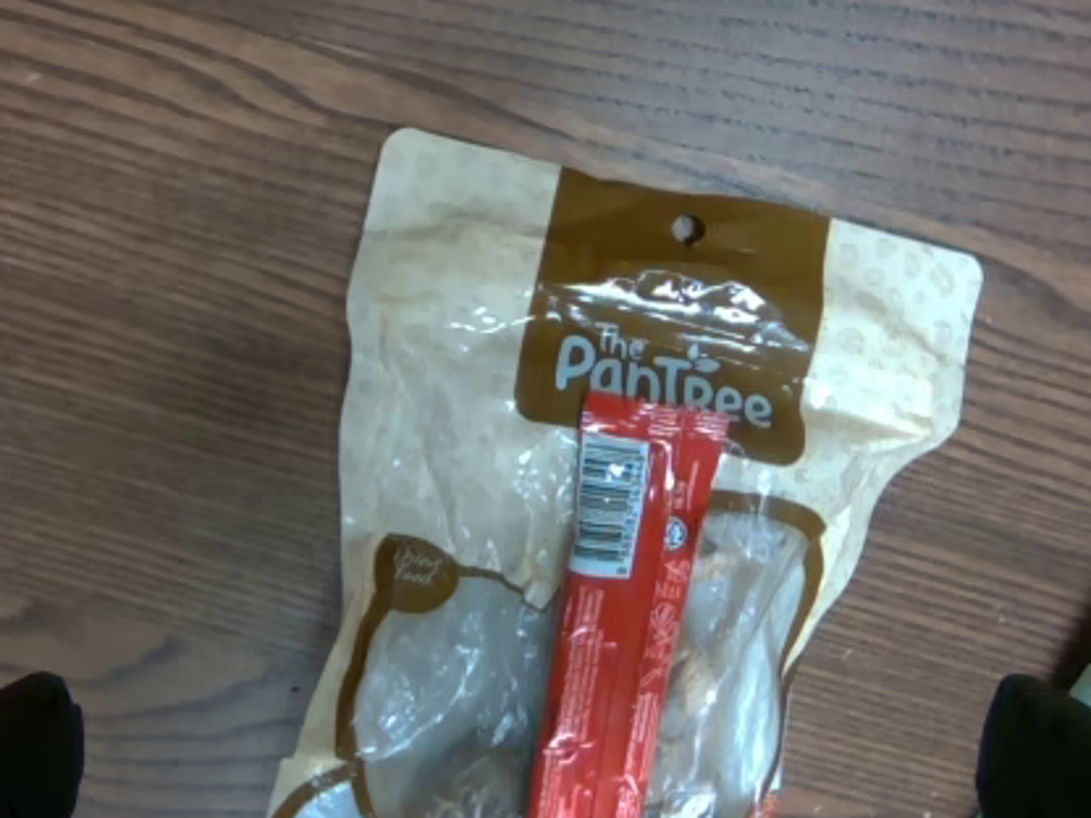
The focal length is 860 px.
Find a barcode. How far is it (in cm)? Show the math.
Position in the image: (609, 457)
Endpoints: (603, 574), (616, 438)
Span in the image = sqrt((616 - 603)^2 + (574 - 438)^2) = 137 px
Real span ≈ 3.2 cm
Depth = focal length * real span / span in the image = 860 * 3.2 / 137 = 20.1 cm
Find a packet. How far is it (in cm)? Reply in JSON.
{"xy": [552, 287], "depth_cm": 20.3}
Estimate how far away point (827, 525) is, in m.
0.214
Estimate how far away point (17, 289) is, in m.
0.221
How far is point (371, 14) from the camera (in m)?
0.207
